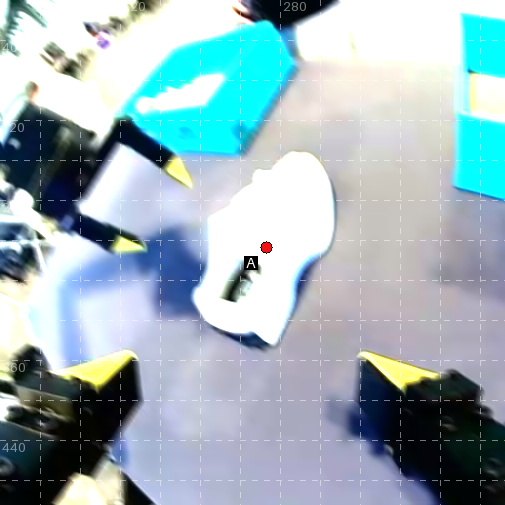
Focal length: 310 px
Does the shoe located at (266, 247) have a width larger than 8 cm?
yes
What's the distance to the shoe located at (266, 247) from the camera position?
Seen from the camera, the shoe located at (266, 247) lies at a depth of 35.1 cm.
